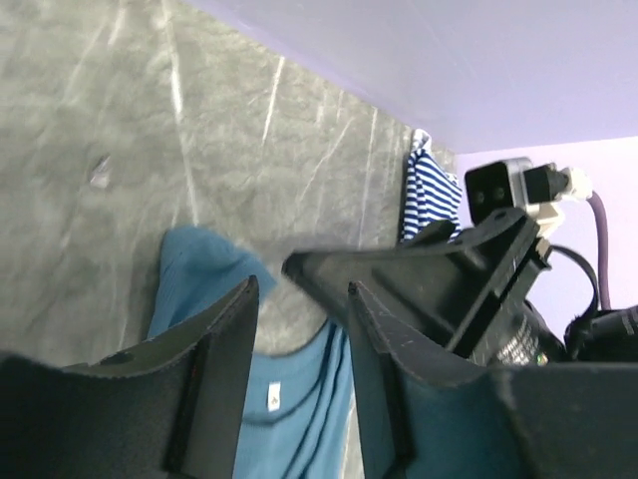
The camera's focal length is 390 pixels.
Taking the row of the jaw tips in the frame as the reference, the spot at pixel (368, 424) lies below it.
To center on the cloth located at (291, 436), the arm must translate left.
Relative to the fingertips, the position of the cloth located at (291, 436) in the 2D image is lower.
